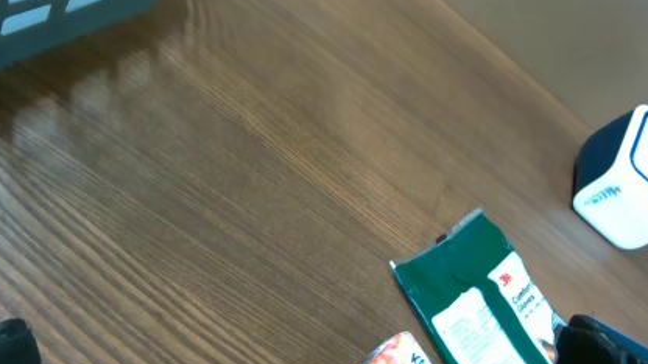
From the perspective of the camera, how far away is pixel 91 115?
285 millimetres

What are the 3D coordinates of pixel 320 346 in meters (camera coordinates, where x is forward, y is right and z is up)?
(0.292, -0.003, -0.094)

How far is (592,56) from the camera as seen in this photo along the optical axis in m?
0.60

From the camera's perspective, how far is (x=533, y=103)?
1.976 ft

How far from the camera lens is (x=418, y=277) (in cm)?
35.1

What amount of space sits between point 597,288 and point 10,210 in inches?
18.71

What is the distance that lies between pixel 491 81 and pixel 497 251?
9.63 inches

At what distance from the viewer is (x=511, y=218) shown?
1.507ft

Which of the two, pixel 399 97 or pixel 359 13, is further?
pixel 359 13

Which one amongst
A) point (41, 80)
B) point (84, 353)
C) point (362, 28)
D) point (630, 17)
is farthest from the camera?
point (630, 17)

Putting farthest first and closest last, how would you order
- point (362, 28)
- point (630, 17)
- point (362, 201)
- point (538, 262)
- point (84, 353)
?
1. point (630, 17)
2. point (362, 28)
3. point (538, 262)
4. point (362, 201)
5. point (84, 353)

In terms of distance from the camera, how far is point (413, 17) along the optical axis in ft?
1.82

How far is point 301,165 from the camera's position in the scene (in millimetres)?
355

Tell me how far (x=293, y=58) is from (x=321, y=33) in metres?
0.06

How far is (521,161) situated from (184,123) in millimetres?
352

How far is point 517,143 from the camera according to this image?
1.754 ft

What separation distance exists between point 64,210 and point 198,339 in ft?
0.31

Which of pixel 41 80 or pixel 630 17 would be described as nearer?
pixel 41 80

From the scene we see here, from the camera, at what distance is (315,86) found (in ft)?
1.33

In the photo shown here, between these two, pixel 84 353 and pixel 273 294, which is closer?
pixel 84 353

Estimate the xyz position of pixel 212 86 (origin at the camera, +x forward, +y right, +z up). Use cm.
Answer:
(34.8, -7.8, 6.7)

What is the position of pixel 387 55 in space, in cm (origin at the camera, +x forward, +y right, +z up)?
(48.7, 6.0, 12.2)

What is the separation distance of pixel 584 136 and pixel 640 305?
0.721 ft
